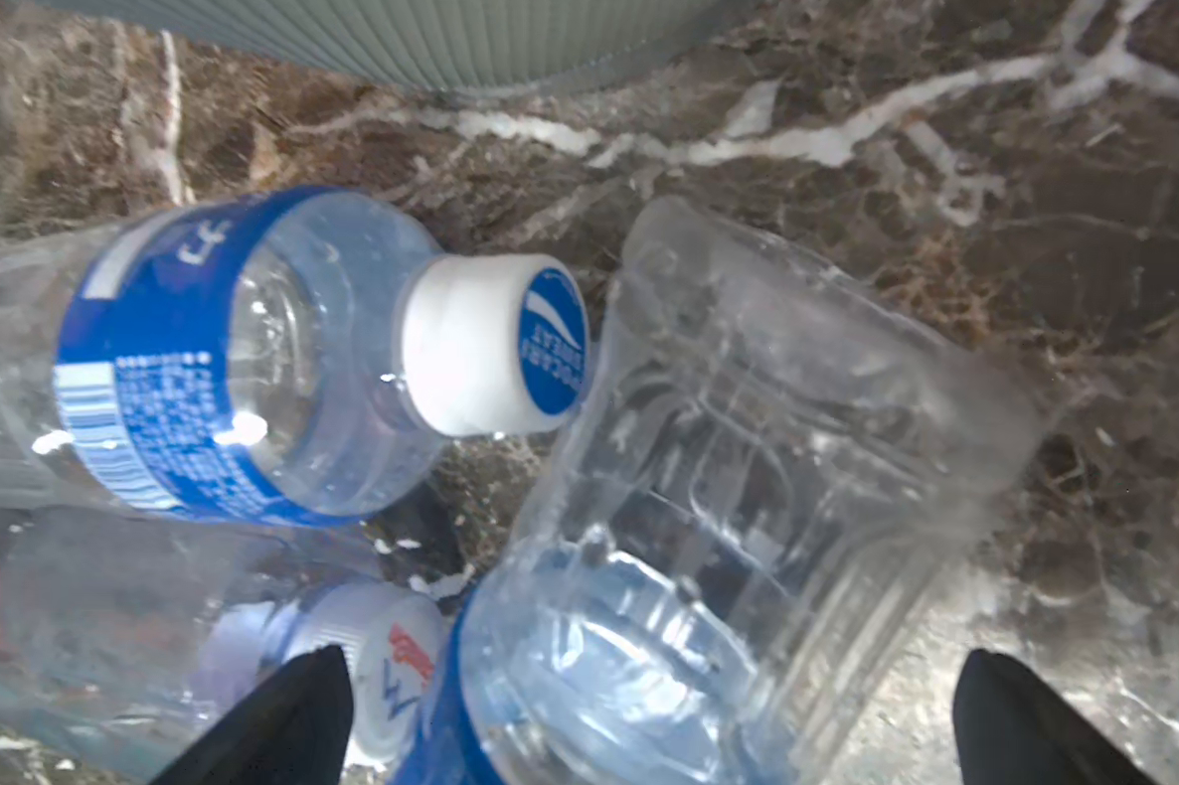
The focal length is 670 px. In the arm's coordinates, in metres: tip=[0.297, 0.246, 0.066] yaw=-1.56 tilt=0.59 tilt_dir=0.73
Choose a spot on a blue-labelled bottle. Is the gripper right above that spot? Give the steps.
Blue-labelled bottle: at (248, 358)
Where the gripper would land: (639, 688)
Gap right in the image ≈ -0.065 m
Gap up in the image ≈ 0.042 m
Image right, in the arm's axes = (cos(yaw), sin(yaw)) = (cos(-1.56), sin(-1.56)) = (0.011, -1.000)
Image up, in the arm's axes = (-sin(yaw), cos(yaw)) = (1.000, 0.011)
Move = gap right * image right + gap up * image up = -0.065 * (0.011, -1.000) + 0.042 * (1.000, 0.011) = (0.041, 0.065) m
Target = tip + move = (0.297, 0.246) + (0.041, 0.065) = (0.338, 0.311) m
Distance to move = sqrt(0.041^2 + 0.065^2) = 0.077 m
Lined up (within 0.02 m)? 0.077 >= 0.02, so no
